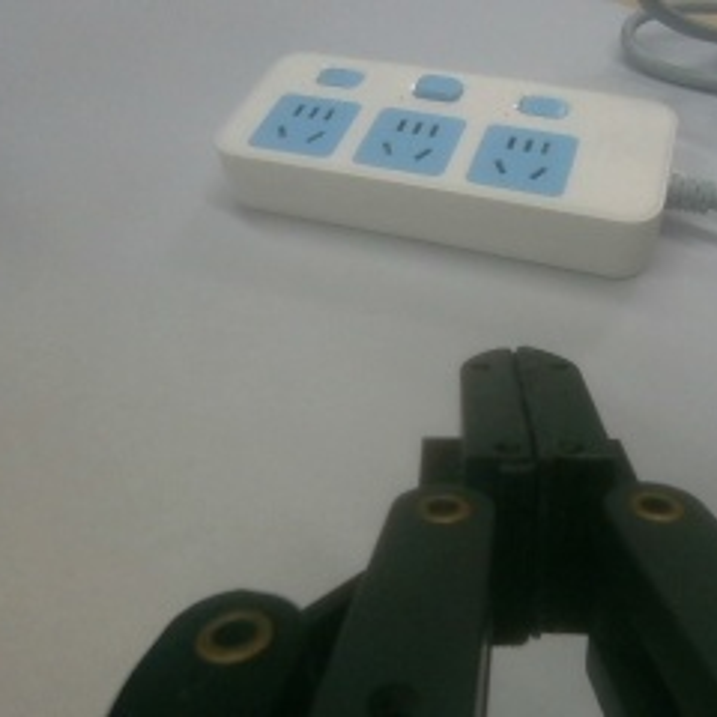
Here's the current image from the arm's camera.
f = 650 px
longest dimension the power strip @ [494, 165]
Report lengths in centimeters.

16.3cm.

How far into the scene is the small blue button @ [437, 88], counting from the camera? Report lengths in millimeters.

252mm.

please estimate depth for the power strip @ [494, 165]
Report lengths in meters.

0.228m.

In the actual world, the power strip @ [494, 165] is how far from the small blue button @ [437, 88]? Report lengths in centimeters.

4.9cm.

